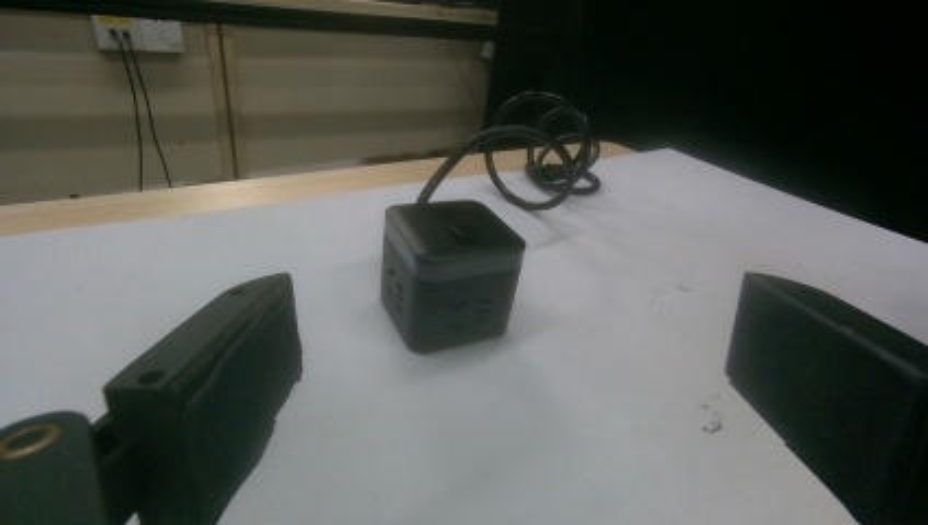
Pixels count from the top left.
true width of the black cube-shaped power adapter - 3 in
